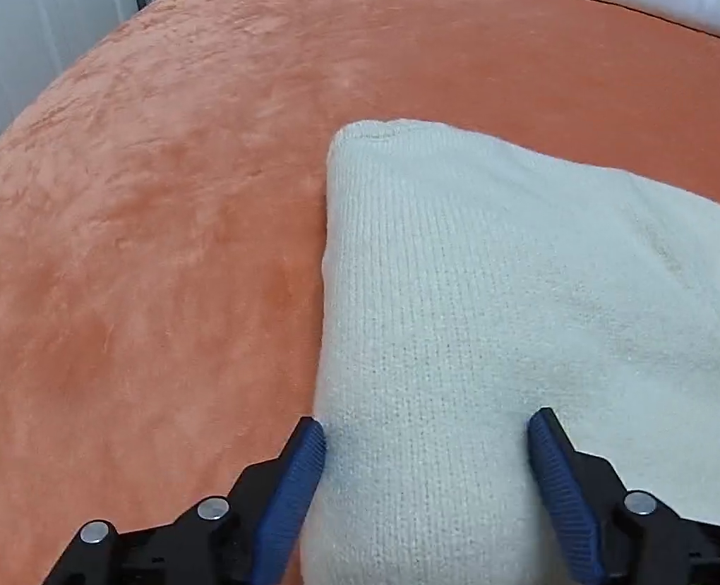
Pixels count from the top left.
Q1. Which one is closer up, the orange plush bed cover near x=106, y=273 or the cream knitted garment near x=494, y=344?
A1. the cream knitted garment

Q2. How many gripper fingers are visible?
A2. There are two gripper fingers visible.

Q3. Which has more distance from the camera: the point at x=539, y=350 or the point at x=193, y=354?
A3. the point at x=193, y=354

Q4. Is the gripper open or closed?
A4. It is open.

Q5. Depth-wise, which is further back, the point at x=420, y=530 or the point at x=450, y=401?
A5. the point at x=450, y=401

Q6. please estimate depth for the point at x=484, y=519
A rough figure will do.
A6. 0.09m

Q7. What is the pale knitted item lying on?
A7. The pale knitted item is lying on an orange plush cover.

